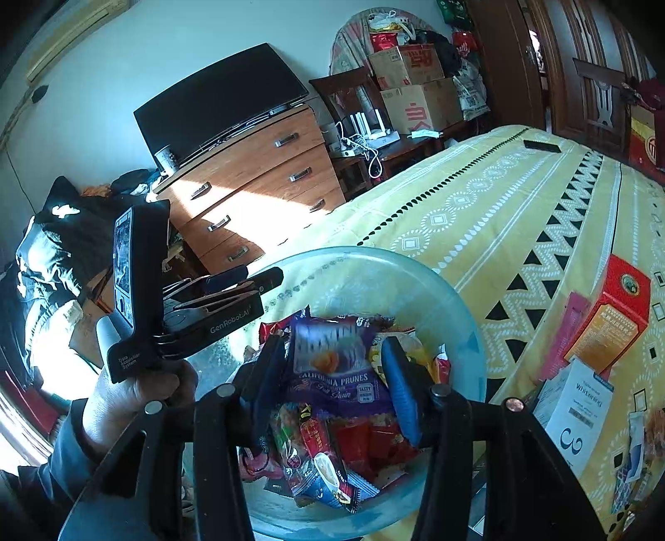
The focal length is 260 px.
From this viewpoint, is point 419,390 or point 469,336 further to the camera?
point 469,336

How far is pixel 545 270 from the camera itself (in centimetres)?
32.8

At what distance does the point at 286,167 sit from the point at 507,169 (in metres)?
0.87

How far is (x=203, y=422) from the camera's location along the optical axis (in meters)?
0.06

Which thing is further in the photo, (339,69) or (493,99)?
(493,99)

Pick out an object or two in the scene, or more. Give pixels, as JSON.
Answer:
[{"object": "pink packet", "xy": [562, 341]}, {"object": "white box", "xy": [578, 412]}, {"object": "orange-red box", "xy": [610, 316]}, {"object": "clear bowl", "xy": [353, 251]}]

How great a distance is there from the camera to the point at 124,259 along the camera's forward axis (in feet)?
0.37

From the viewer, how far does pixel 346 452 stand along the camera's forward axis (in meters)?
0.17

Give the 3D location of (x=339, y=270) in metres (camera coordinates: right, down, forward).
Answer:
(0.011, -0.009, 0.348)

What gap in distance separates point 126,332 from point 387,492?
0.21 metres

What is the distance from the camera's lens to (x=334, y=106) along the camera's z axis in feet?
4.22

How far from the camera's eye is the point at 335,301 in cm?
43.2

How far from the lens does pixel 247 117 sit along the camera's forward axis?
3.227 ft

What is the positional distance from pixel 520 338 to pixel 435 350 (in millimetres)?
162

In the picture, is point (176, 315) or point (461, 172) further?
point (461, 172)

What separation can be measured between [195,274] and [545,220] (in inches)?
51.58

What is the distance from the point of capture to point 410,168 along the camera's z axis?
2.309 feet

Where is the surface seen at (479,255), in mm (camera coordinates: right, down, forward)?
(265, -39, 403)
